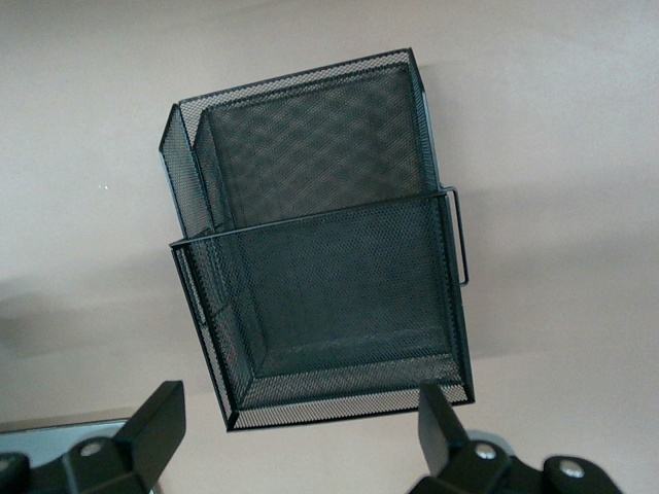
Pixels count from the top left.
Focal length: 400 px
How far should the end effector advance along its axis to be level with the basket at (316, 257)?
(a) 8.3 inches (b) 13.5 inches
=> (b)
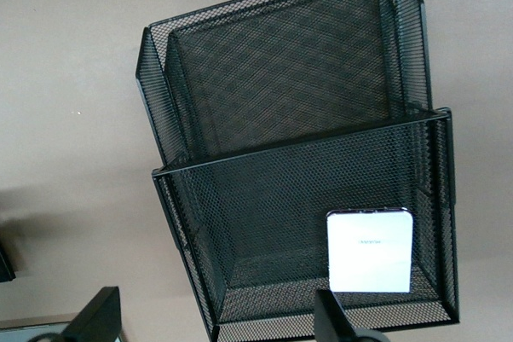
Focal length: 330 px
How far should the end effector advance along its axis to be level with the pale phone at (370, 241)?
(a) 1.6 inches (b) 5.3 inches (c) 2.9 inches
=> (b)
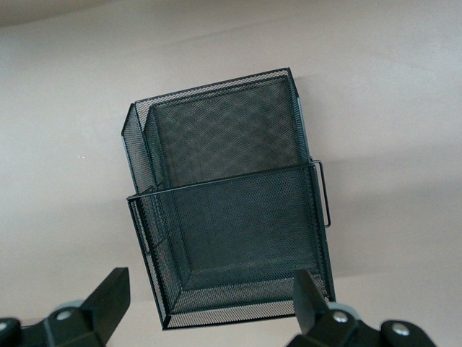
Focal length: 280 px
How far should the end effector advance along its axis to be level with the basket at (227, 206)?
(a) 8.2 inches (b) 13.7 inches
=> (b)
